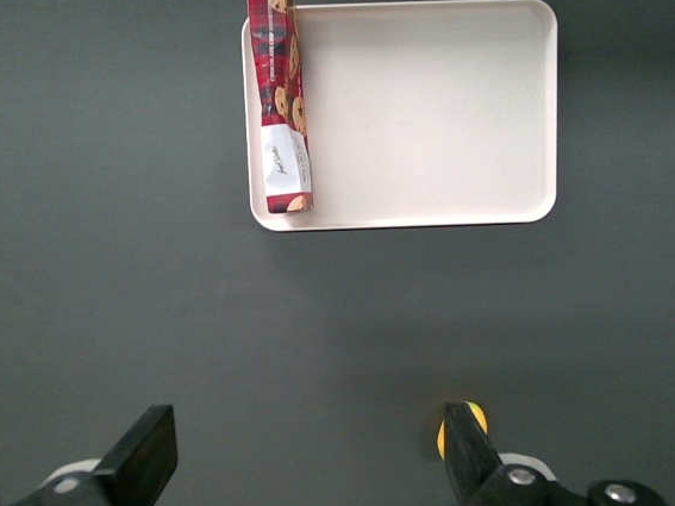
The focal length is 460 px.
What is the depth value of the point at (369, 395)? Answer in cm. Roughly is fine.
60 centimeters
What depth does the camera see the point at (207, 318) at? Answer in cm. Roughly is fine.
59 centimeters
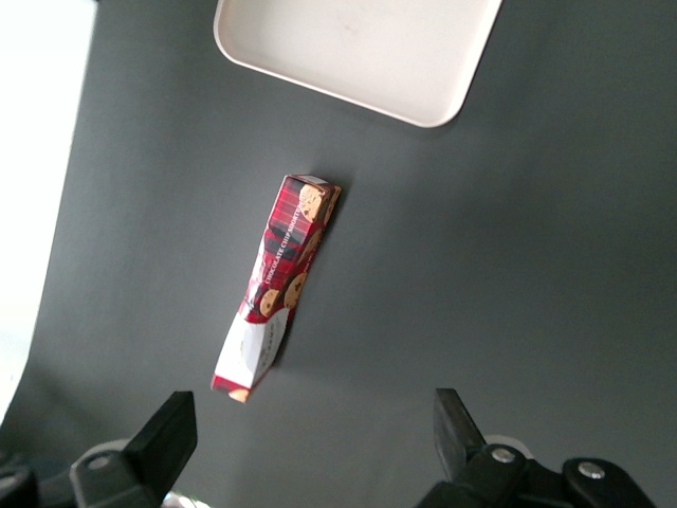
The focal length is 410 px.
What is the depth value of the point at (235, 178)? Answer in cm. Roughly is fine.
47 centimeters
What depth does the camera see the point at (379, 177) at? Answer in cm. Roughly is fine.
45 centimeters
